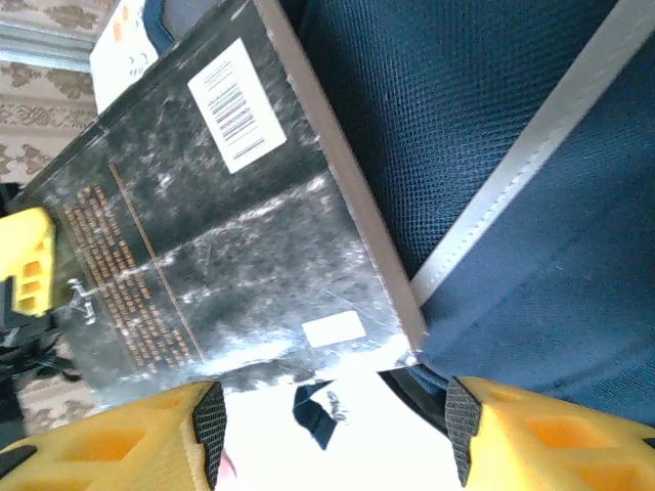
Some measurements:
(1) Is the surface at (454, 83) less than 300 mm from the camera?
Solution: Yes
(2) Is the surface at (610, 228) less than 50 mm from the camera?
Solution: No
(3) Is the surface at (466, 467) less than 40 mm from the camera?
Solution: No
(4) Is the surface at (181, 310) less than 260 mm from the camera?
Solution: Yes
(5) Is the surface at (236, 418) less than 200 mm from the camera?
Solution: No
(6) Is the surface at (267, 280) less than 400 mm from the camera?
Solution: Yes
